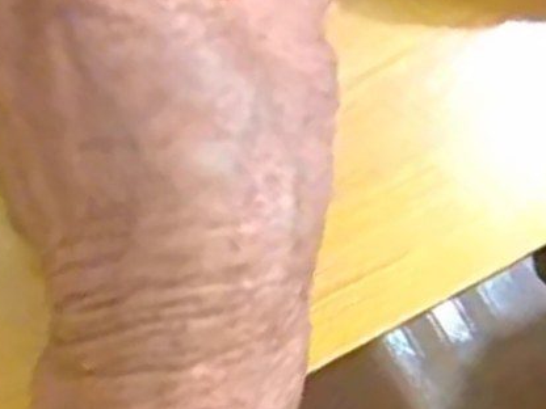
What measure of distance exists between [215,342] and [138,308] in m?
0.015

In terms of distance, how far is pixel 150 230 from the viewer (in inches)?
7.13

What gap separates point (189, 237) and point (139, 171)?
0.57 inches

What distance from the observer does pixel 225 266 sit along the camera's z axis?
0.180m

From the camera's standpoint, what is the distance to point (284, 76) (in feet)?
0.653

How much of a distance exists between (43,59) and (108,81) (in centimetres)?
1.4

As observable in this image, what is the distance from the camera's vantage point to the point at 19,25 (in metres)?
0.187

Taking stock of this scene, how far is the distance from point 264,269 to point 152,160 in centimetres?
2.7

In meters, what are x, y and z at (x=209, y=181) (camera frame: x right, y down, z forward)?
(-0.011, -0.004, 0.181)

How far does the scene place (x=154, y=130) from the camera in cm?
17.9

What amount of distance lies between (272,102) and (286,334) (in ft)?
0.137

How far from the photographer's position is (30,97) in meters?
0.188

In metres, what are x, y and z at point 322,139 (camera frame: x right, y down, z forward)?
(0.009, -0.012, 0.203)

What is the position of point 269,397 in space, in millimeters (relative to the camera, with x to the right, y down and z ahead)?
(-1, 33, 184)

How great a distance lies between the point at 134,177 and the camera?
18.2 centimetres

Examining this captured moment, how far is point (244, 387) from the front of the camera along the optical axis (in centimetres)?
18.2

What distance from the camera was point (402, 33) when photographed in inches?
10.30
